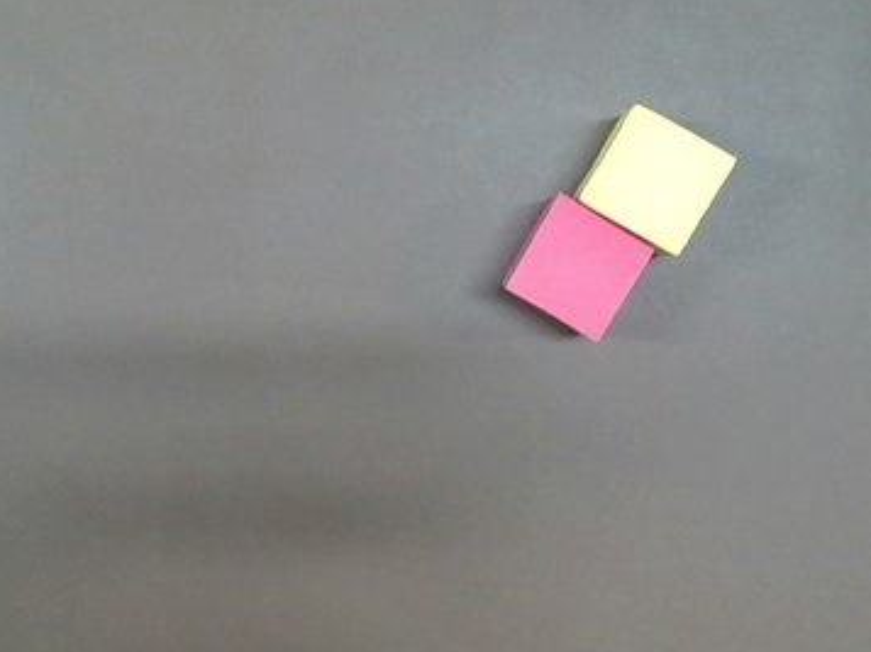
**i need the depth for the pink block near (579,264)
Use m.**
It's 0.512m away.

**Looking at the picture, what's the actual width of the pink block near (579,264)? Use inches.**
Close to 2.4in.

